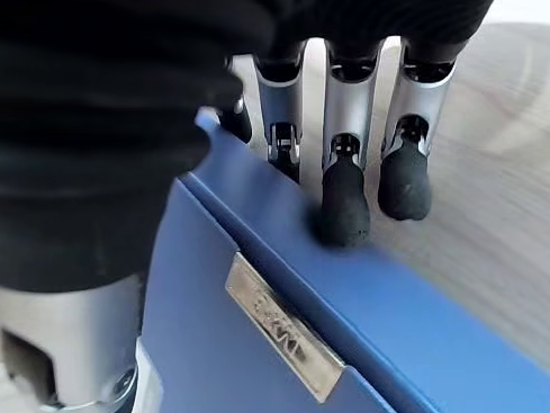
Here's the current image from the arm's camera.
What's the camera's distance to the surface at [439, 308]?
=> 10.8 cm
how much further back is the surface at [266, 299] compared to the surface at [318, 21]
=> 3.5 cm
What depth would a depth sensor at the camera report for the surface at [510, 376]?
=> 8.9 cm
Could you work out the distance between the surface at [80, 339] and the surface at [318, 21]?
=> 7.9 cm
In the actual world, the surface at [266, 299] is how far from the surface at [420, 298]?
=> 4.8 cm
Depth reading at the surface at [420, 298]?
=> 11.0 cm
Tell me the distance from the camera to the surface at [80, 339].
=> 6.5 cm
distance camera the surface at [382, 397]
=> 8.5 cm
